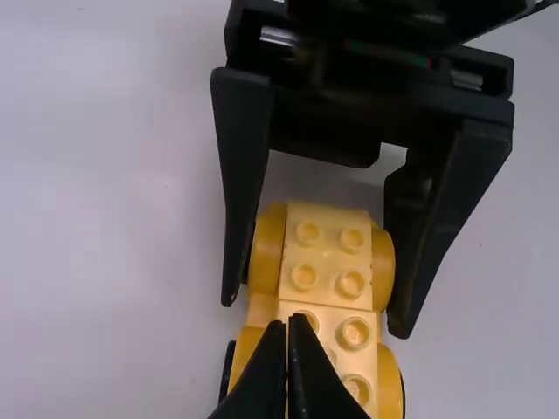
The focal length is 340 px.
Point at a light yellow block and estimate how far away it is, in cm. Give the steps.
Location: (327, 259)
Edges: (284, 250), (371, 260)
Size in the image = sqrt((371 - 284)^2 + (260 - 250)^2) = 88 px
Physical size ≈ 3.0 cm
Depth = focal length * physical size / size in the image = 340 * 3.0 / 88 = 11.6 cm
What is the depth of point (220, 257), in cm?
15.4
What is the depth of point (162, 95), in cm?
19.7
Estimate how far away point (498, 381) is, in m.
0.142
